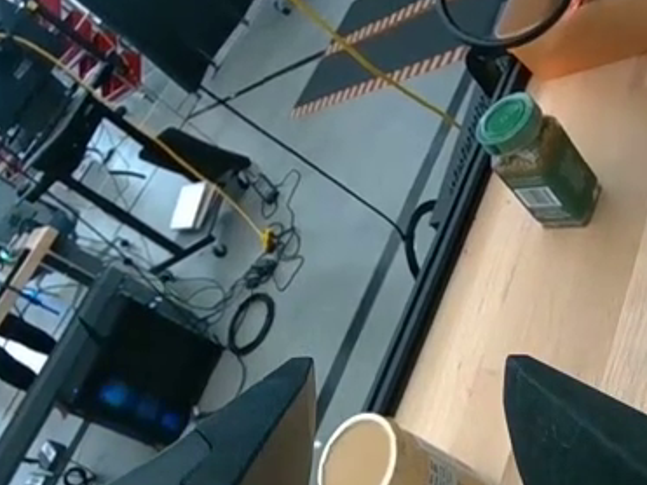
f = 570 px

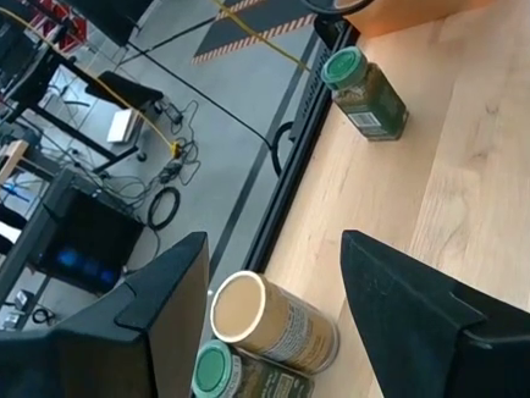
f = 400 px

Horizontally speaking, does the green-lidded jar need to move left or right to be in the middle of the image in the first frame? left
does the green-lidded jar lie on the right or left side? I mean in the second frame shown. right
